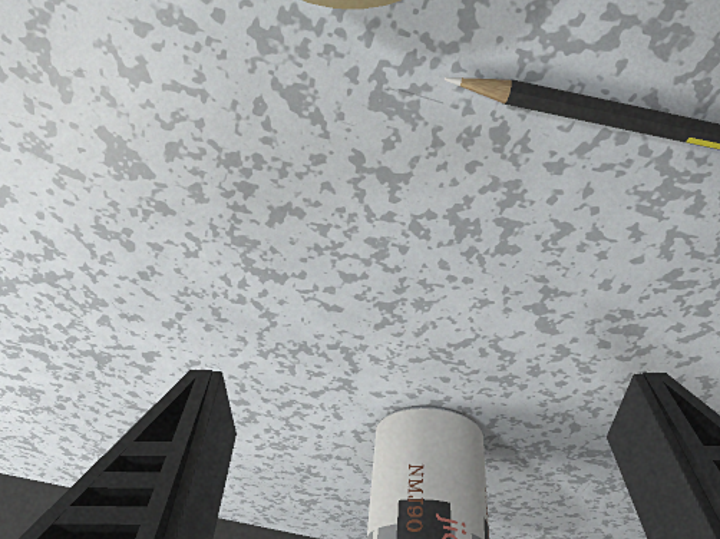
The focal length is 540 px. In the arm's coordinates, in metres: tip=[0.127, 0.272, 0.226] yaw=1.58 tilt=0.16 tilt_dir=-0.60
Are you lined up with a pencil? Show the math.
Pencil: pixel (646, 121)
Spot straight below the gripper: (431, 57)
Error right in the picture: about 0.079 m
Error up in the picture: about -0.017 m
Picture right, in the arm's axes = (cos(yaw), sin(yaw)) = (cos(1.58), sin(1.58)) = (-0.009, 1.000)
Picture up, in the arm's axes = (-sin(yaw), cos(yaw)) = (-1.000, -0.009)
Move = error right * picture right + error up * picture up = 0.079 * (-0.009, 1.000) + (-0.017) * (-1.000, -0.009) = (0.016, 0.079) m
Goal = tip + move = (0.127, 0.272) + (0.016, 0.079) = (0.143, 0.351) m
Length of the move = sqrt(0.016^2 + 0.079^2) = 0.081 m
Lined up (within 0.02 m)? 0.081 >= 0.02, so no
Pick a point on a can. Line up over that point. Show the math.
Can: pixel (428, 501)
Spot straight below the gripper: (431, 57)
Error right in the picture: about 0.018 m
Error up in the picture: about -0.236 m
Picture right, in the arm's axes = (cos(yaw), sin(yaw)) = (cos(1.58), sin(1.58)) = (-0.009, 1.000)
Picture up, in the arm's axes = (-sin(yaw), cos(yaw)) = (-1.000, -0.009)
Move = error right * picture right + error up * picture up = 0.018 * (-0.009, 1.000) + (-0.236) * (-1.000, -0.009) = (0.236, 0.020) m
Goal = tip + move = (0.127, 0.272) + (0.236, 0.020) = (0.363, 0.292) m
Length of the move = sqrt(0.236^2 + 0.020^2) = 0.237 m
Lined up before the move (within 0.02 m)? 0.237 >= 0.02, so no
